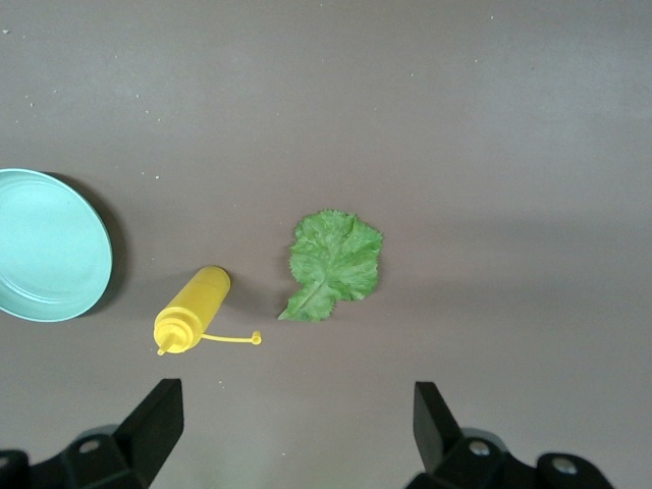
Operator: Work out how far the mint-green plate seen at (45, 246) is from the camera's viewpoint.
Robot: around 509 mm
Operator: Find the depth of the yellow squeeze bottle seen at (194, 307).
Robot: around 400 mm
Operator: Let me check the distance from the yellow squeeze bottle seen at (194, 307) to the spot at (301, 423).
Robot: around 287 mm
Operator: Camera distance of the spot at (52, 358)?
Robot: around 560 mm
Operator: Which is at less depth: the spot at (301, 423) or the green lettuce leaf seen at (334, 262)?
Robot: the green lettuce leaf seen at (334, 262)
Operator: How far does the spot at (281, 105) lie from the point of view of this shot?
Robot: around 461 mm
Operator: Checking: how far is the spot at (553, 75) from my camera right now?
Robot: around 447 mm
